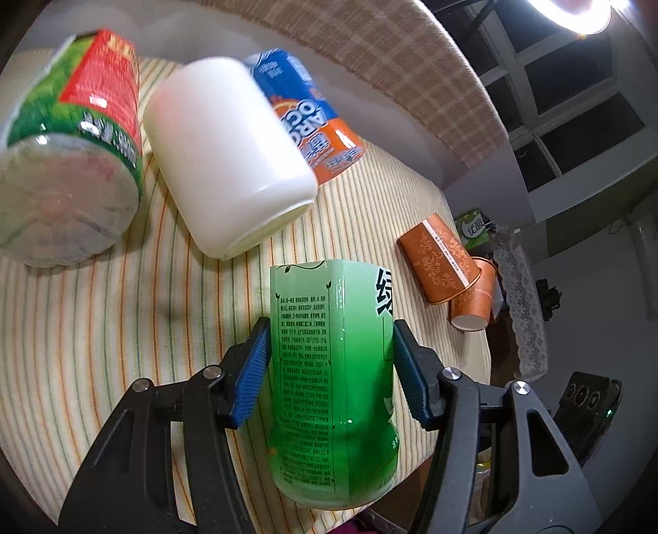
Give me the range from the camera to the white-capped bottle seen at x=226, y=152.
91 millimetres
Give me the range from the camera to pixel x=271, y=81.
146 millimetres
Give me the range from the camera to the green tea bottle seen at x=333, y=378.
88 millimetres
